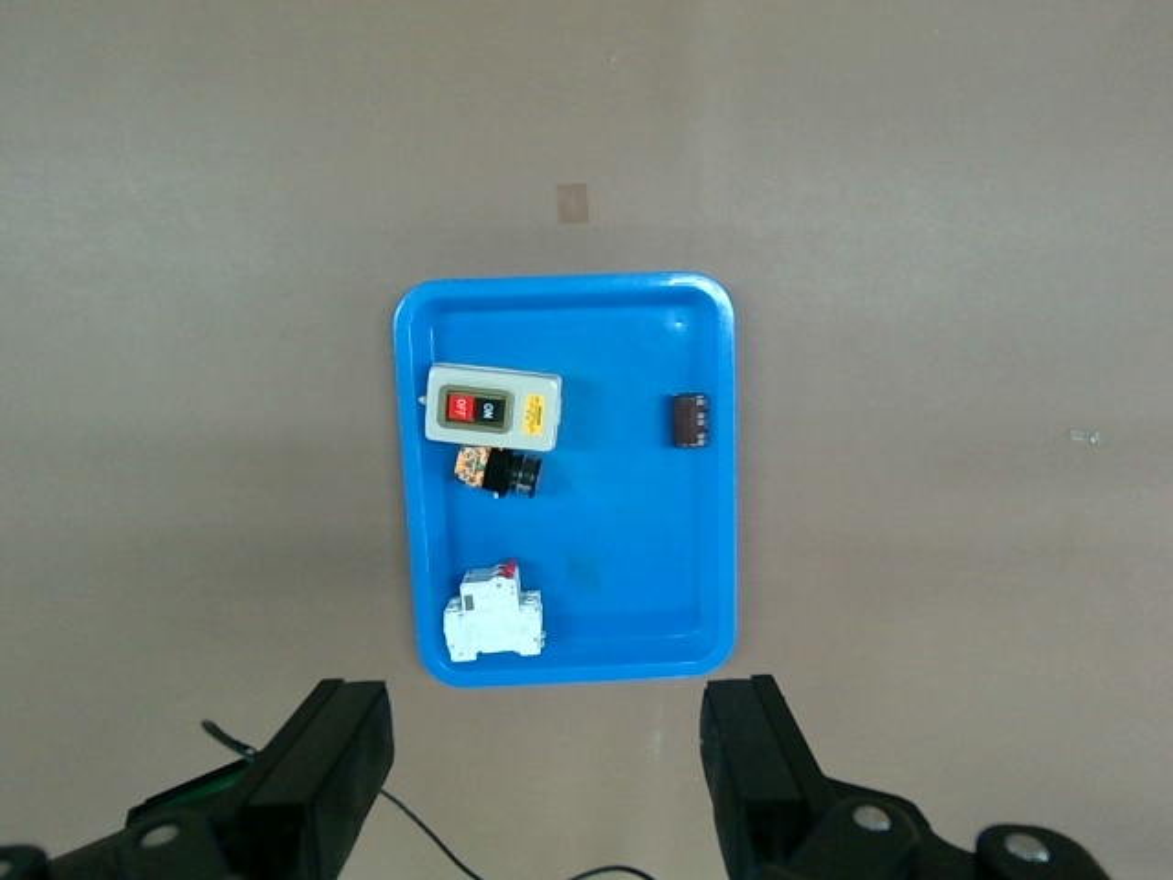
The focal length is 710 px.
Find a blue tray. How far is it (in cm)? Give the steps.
Pixel: (625, 536)
Endpoints: (561, 278), (576, 681)
Size in pixels = sqrt((576 - 561)^2 + (681 - 278)^2) = 403 px
Physical size ≈ 32.9 cm
Depth = focal length * physical size / size in pixels = 710 * 32.9 / 403 = 58.0 cm
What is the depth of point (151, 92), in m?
0.536
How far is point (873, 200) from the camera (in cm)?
56.7
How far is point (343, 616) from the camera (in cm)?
60.9
